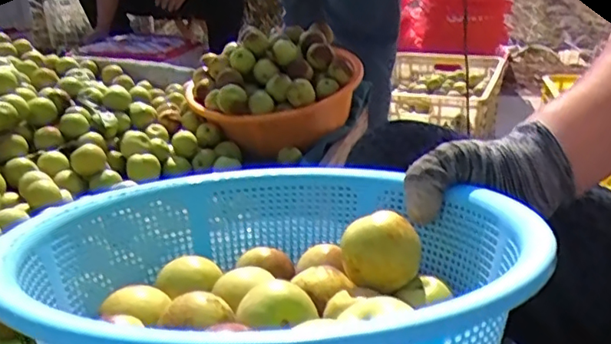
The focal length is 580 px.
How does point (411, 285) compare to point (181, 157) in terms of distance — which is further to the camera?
point (181, 157)

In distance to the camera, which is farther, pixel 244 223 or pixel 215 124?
pixel 215 124

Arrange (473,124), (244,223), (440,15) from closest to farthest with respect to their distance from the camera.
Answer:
1. (244,223)
2. (473,124)
3. (440,15)

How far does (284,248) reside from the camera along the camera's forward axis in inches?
16.80

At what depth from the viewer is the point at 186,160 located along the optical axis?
0.801 m

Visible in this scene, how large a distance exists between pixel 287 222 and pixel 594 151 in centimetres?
21.4

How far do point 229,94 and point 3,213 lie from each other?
0.323m

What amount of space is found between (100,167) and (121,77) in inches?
14.08

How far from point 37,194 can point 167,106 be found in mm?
324

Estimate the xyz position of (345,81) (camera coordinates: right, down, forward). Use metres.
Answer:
(0.058, -0.132, 0.843)

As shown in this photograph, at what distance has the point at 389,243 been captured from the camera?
1.036 ft

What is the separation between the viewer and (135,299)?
0.328m

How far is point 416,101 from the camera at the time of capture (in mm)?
1568

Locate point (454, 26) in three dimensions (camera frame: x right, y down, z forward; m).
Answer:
(0.594, -0.579, 2.319)

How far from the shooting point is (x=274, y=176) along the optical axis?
42.3 cm

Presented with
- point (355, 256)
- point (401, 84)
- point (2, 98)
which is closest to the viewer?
point (355, 256)

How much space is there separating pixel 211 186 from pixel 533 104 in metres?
2.273

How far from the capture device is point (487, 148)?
0.364 m

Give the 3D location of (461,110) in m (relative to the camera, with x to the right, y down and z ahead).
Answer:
(0.388, -0.153, 1.448)

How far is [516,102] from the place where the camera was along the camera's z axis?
7.945 ft

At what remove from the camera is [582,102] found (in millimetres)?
389

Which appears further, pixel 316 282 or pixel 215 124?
pixel 215 124

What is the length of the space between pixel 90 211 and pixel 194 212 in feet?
0.248
